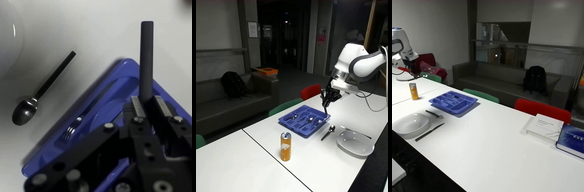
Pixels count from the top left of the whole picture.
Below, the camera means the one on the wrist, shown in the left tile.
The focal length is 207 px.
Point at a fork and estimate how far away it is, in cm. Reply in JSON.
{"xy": [146, 59], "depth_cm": 16.1}
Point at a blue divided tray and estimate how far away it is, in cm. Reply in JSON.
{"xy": [129, 65], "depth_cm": 41.2}
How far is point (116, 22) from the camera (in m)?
0.42
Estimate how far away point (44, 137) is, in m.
0.48
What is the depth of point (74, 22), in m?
0.39
